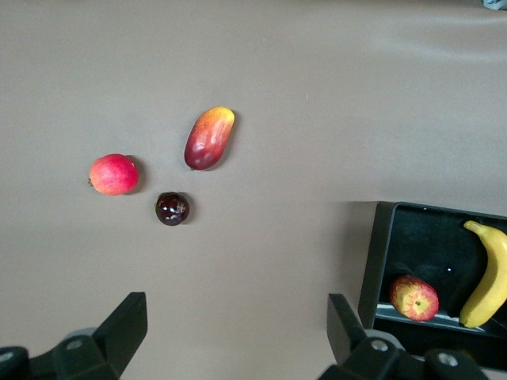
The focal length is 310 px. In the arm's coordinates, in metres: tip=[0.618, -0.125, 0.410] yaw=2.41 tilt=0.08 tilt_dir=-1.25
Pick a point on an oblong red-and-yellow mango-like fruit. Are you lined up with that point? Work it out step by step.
Oblong red-and-yellow mango-like fruit: pixel (208, 138)
Where the gripper would land: (266, 215)
Error right in the picture ≈ -0.093 m
Error up in the picture ≈ 0.140 m
Picture right, in the arm's axes = (cos(yaw), sin(yaw)) = (cos(2.41), sin(2.41)) = (-0.744, 0.668)
Picture up, in the arm's axes = (-sin(yaw), cos(yaw)) = (-0.668, -0.744)
Move = error right × picture right + error up × picture up = -0.093 × (-0.744, 0.668) + 0.140 × (-0.668, -0.744) = (-0.024, -0.166) m
New position = tip + move = (0.618, -0.125) + (-0.024, -0.166) = (0.594, -0.291) m
Distance to move = √((-0.024)² + (-0.166)²) = 0.168 m
Lined up (within 0.02 m)? 0.168 ≥ 0.02, so no
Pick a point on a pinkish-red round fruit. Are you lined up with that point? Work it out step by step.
Pinkish-red round fruit: pixel (113, 172)
Where the gripper would land: (266, 215)
Error right in the picture ≈ -0.258 m
Error up in the picture ≈ 0.085 m
Picture right, in the arm's axes = (cos(yaw), sin(yaw)) = (cos(2.41), sin(2.41)) = (-0.744, 0.668)
Picture up, in the arm's axes = (-sin(yaw), cos(yaw)) = (-0.668, -0.744)
Move = error right × picture right + error up × picture up = -0.258 × (-0.744, 0.668) + 0.085 × (-0.668, -0.744) = (0.135, -0.236) m
New position = tip + move = (0.618, -0.125) + (0.135, -0.236) = (0.753, -0.361) m
Distance to move = √(0.135² + (-0.236)²) = 0.272 m
Lined up (within 0.02 m)? 0.272 ≥ 0.02, so no
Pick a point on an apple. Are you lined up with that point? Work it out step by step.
Apple: pixel (413, 296)
Where the gripper would land: (266, 215)
Error right in the picture ≈ 0.243 m
Error up in the picture ≈ -0.130 m
Picture right, in the arm's axes = (cos(yaw), sin(yaw)) = (cos(2.41), sin(2.41)) = (-0.744, 0.668)
Picture up, in the arm's axes = (-sin(yaw), cos(yaw)) = (-0.668, -0.744)
Move = error right × picture right + error up × picture up = 0.243 × (-0.744, 0.668) + (-0.130) × (-0.668, -0.744) = (-0.094, 0.259) m
New position = tip + move = (0.618, -0.125) + (-0.094, 0.259) = (0.524, 0.134) m
Distance to move = √((-0.094)² + 0.259²) = 0.276 m
Lined up (within 0.02 m)? 0.276 ≥ 0.02, so no
